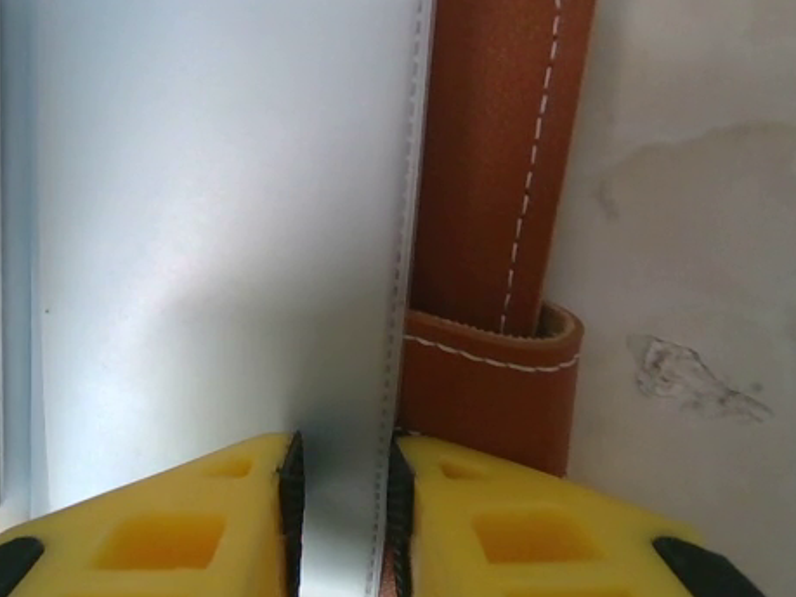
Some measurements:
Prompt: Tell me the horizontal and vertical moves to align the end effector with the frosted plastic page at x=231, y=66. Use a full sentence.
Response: In the plane normal to the approach direction, the tool must move to align with the frosted plastic page at x=231, y=66 by 1.4 centimetres to the left and 5.3 centimetres up.

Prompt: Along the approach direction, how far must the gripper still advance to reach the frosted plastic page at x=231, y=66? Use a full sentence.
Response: To be level with the frosted plastic page at x=231, y=66, the gripper must still advance 0.9 centimetres.

